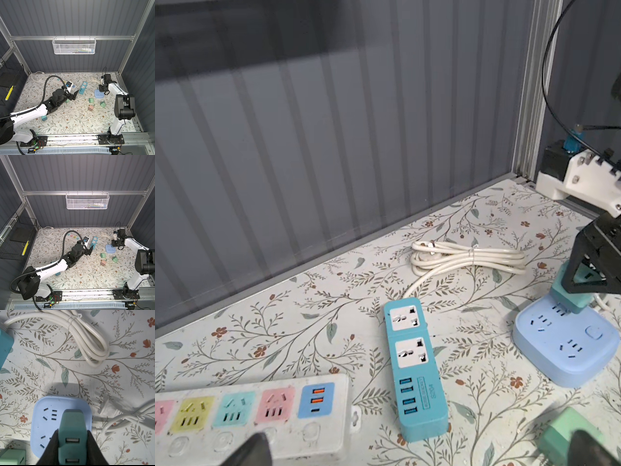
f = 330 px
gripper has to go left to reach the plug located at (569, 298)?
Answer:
no
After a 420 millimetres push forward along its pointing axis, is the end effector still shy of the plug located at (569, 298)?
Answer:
no
